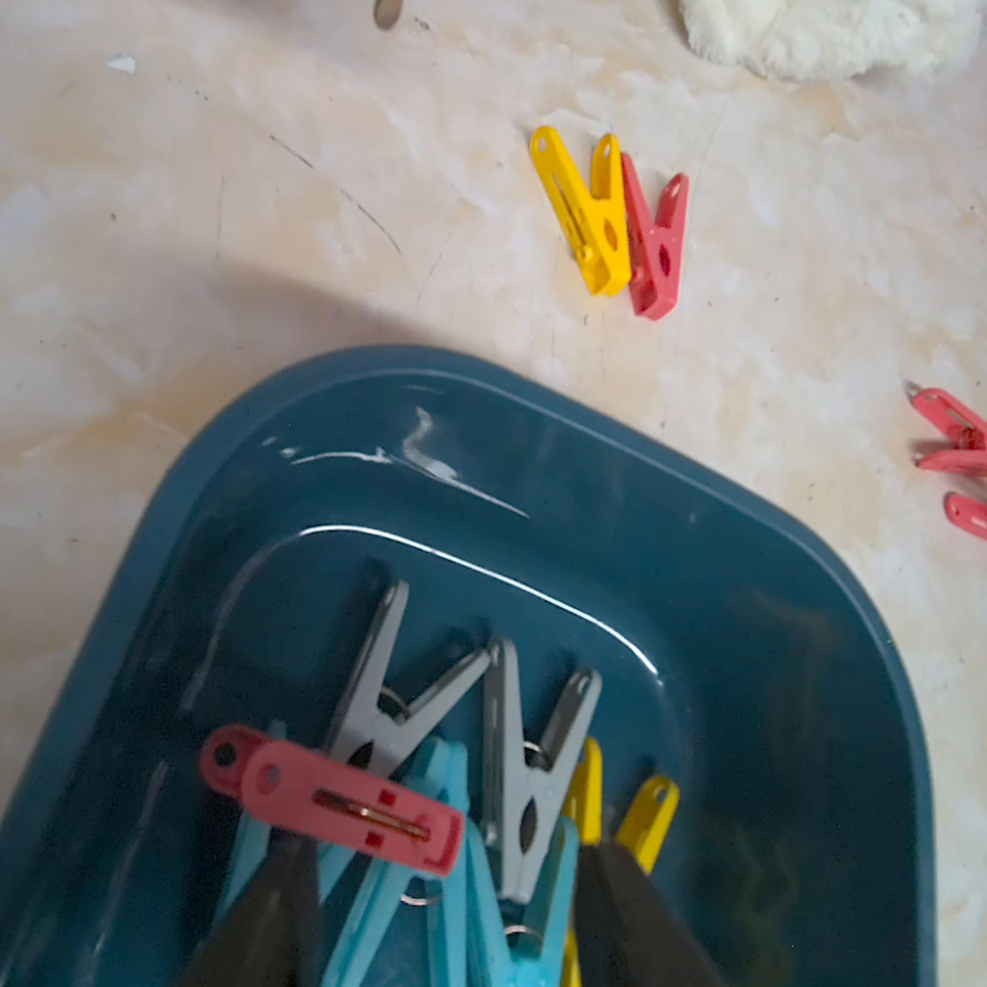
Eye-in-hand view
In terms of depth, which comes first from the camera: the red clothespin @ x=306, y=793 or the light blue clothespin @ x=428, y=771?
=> The red clothespin is nearer.
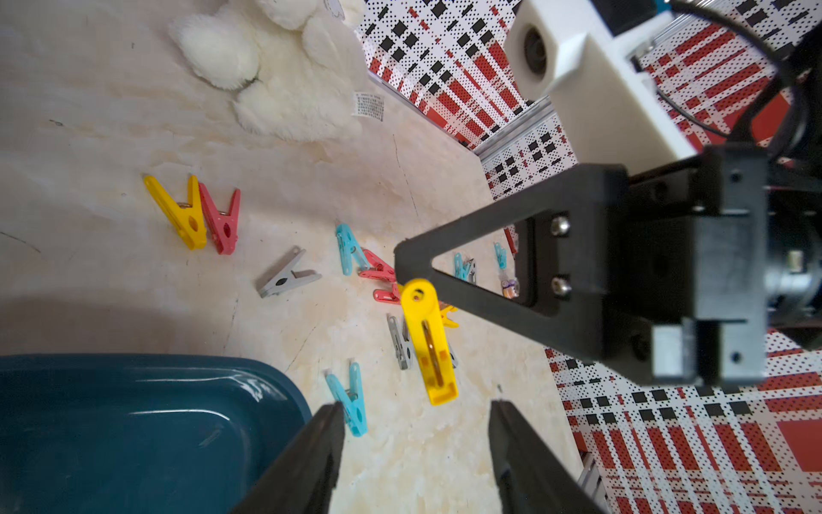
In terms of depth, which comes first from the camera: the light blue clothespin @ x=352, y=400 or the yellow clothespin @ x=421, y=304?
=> The yellow clothespin is nearer.
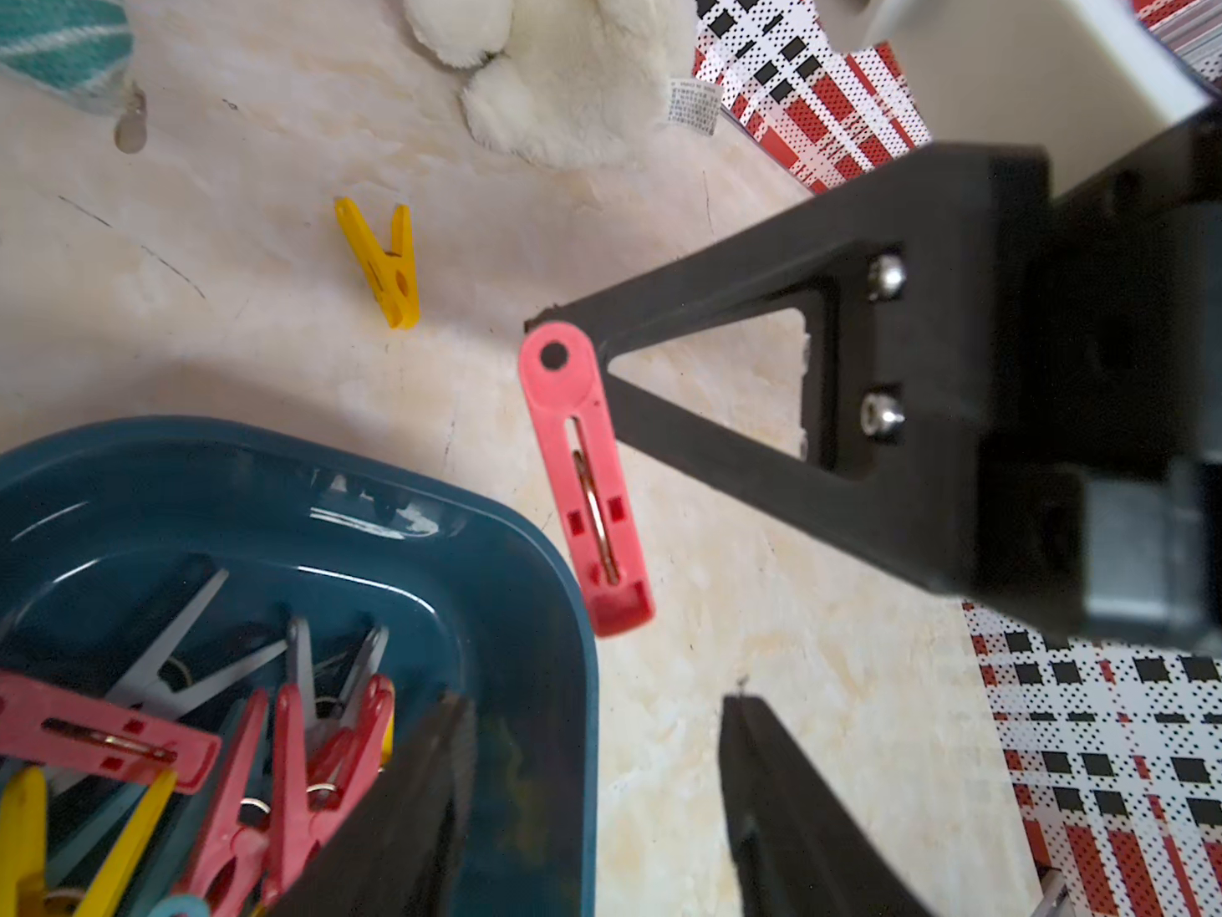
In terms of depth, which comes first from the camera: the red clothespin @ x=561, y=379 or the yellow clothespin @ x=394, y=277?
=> The red clothespin is nearer.
